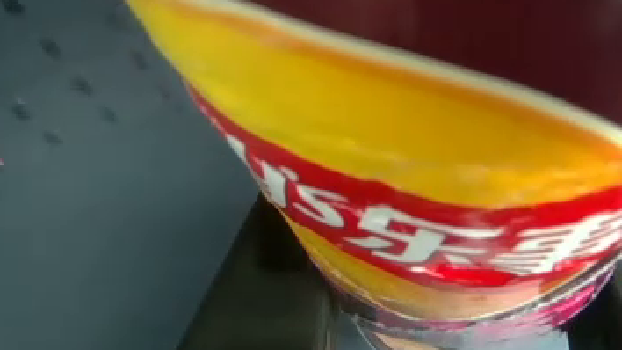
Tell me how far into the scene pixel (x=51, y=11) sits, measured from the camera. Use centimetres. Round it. 20 centimetres.
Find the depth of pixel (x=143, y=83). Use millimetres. 249 millimetres.
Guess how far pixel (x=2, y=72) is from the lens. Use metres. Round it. 0.22 metres.
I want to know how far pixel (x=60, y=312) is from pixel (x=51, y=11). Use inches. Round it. 5 inches.
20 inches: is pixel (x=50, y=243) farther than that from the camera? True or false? False.
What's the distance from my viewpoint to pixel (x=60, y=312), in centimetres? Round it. 25 centimetres.
